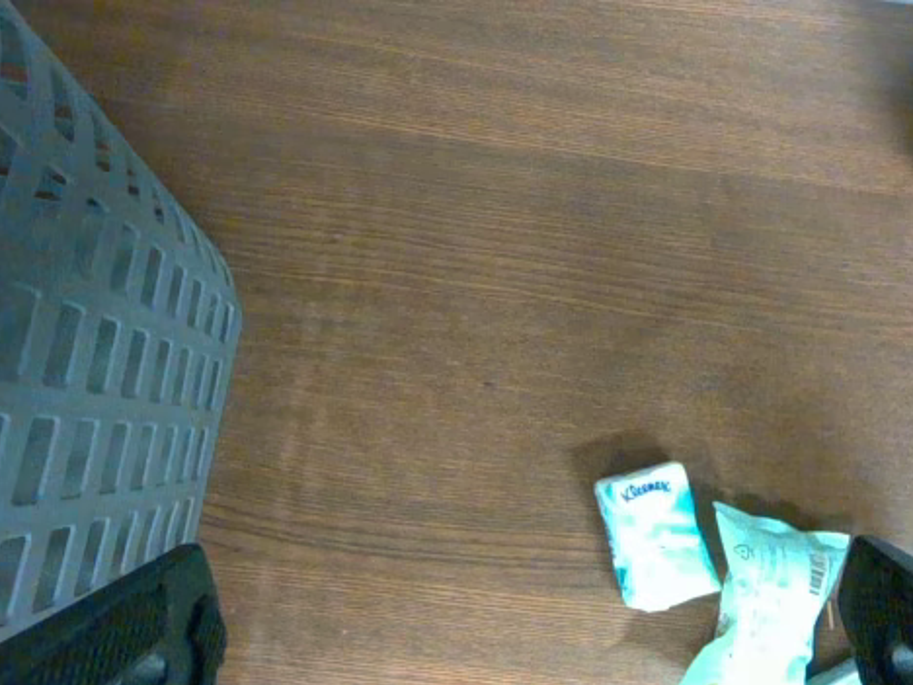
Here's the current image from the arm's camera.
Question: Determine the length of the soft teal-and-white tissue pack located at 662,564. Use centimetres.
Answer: 7.4

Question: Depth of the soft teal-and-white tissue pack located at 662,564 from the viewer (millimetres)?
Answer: 352

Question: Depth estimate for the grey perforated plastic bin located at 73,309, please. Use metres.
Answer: 0.214

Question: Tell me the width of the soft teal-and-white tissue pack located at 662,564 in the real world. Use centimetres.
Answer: 5.1

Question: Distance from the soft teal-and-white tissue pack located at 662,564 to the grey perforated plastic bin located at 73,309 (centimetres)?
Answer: 29.8

